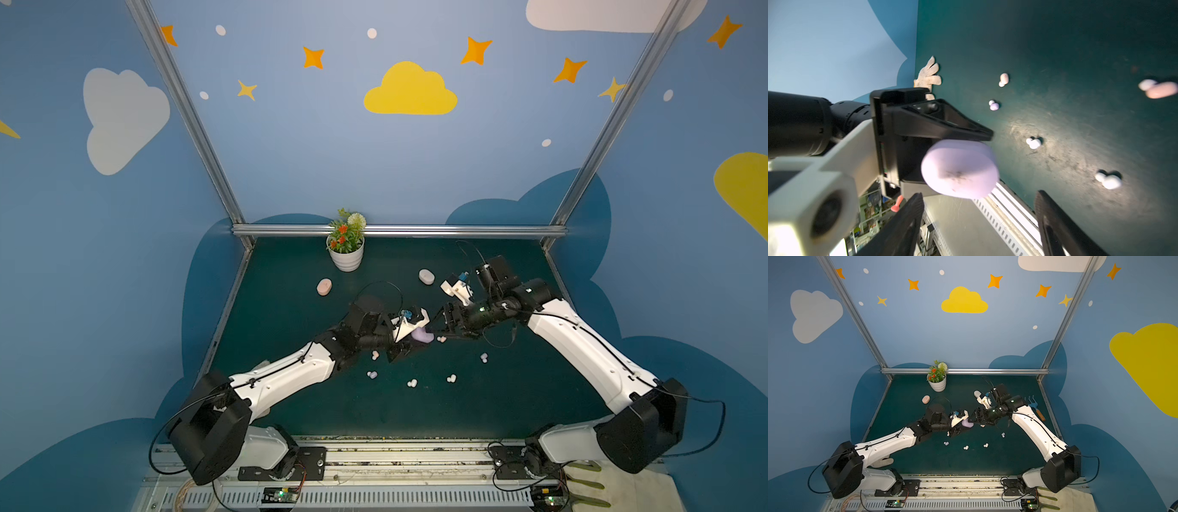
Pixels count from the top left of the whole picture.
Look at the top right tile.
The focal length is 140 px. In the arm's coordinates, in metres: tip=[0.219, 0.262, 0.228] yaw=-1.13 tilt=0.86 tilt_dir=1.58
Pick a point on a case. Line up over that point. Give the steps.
Case: at (959, 170)
Spot straight below the gripper: (985, 190)
Gap right in the picture ≈ -0.013 m
Gap up in the picture ≈ 0.014 m
Picture right, in the arm's axes = (cos(yaw), sin(yaw)) = (cos(-1.13), sin(-1.13)) = (0.427, -0.904)
Picture up, in the arm's axes = (-sin(yaw), cos(yaw)) = (0.904, 0.427)
Move = gap right · picture right + gap up · picture up = -0.013 · (0.427, -0.904) + 0.014 · (0.904, 0.427) = (0.007, 0.018) m
Goal = tip + move = (0.219, 0.262) + (0.007, 0.018) = (0.226, 0.280) m
Length of the move = √(0.007² + 0.018²) = 0.019 m
Lined up before moving (within 0.02 m)? 0.019 < 0.02, so yes
